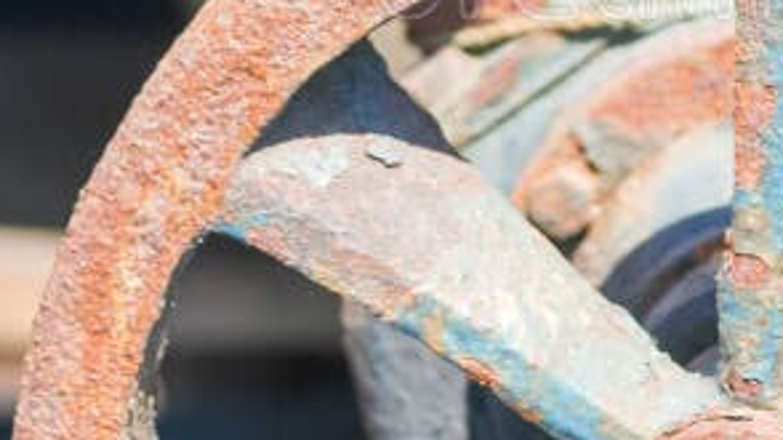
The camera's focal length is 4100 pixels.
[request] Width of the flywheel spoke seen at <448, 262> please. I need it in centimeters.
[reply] About 3.2 centimetres, judging by the image.
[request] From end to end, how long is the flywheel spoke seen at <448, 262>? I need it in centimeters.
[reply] I'd say 9.7 centimetres.
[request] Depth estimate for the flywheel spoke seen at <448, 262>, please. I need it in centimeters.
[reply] I'd estimate 81.2 centimetres.
